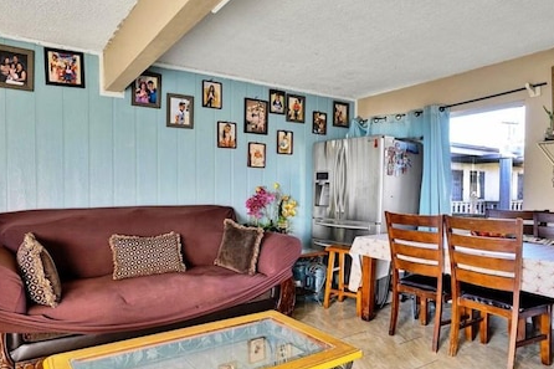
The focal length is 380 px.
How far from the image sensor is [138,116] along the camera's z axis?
10.2 feet

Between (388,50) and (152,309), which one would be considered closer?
(152,309)

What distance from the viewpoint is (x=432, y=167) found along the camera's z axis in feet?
12.7

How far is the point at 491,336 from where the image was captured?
2.87 metres

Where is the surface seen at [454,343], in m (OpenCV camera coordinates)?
(1.11, 1.02, 2.47)

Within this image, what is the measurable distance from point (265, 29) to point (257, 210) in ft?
5.46

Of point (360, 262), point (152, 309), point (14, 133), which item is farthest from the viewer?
point (360, 262)

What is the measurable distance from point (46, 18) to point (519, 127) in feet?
22.6

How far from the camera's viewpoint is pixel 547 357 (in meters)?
2.40

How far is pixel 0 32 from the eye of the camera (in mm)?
2498

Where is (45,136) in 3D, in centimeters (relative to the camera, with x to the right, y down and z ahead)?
(-174, -36, 268)

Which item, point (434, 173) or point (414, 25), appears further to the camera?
point (434, 173)

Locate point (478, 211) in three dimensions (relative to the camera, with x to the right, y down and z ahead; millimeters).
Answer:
(3760, 550, 7579)

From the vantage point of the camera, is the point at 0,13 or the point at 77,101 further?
the point at 77,101

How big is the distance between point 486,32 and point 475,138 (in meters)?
4.18

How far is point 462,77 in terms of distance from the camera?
3872 millimetres

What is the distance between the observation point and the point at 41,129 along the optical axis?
266 cm

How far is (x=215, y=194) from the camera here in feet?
11.7

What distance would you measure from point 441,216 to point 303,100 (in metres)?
2.23

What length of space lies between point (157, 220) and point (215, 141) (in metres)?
1.02

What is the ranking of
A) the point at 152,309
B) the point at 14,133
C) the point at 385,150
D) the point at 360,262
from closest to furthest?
the point at 152,309
the point at 14,133
the point at 360,262
the point at 385,150

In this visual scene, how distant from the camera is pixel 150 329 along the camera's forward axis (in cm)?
211

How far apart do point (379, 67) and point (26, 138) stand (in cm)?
302
